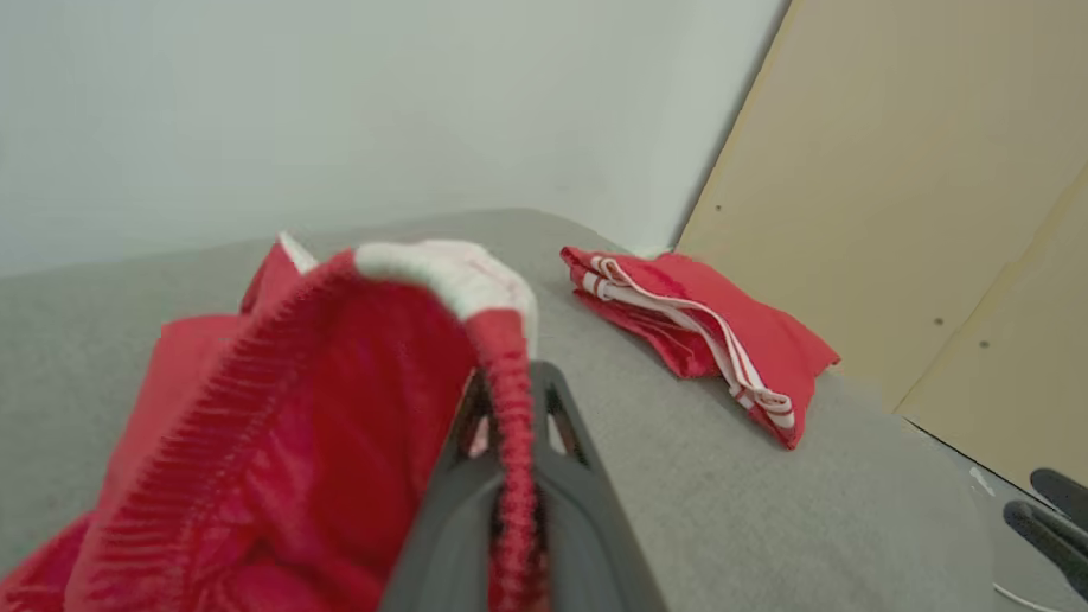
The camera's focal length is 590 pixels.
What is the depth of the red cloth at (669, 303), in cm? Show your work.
Real size ≈ 18.0 cm
Endpoints: (587, 251), (811, 395)
Size in pixels = √((811 - 587)² + (395 - 251)²) = 266 px
Depth = focal length × real size / size in pixels = 590 × 18.0 / 266 = 39.9 cm
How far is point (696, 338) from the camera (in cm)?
39.3
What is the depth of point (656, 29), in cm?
94.2
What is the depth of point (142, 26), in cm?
44.4
